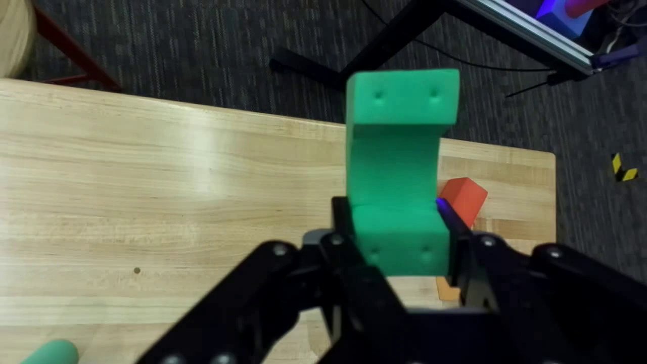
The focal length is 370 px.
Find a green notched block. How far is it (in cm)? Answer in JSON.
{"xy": [401, 101], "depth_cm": 13.8}
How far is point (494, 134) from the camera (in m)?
1.769
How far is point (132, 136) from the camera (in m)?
0.391
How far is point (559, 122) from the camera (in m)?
1.899
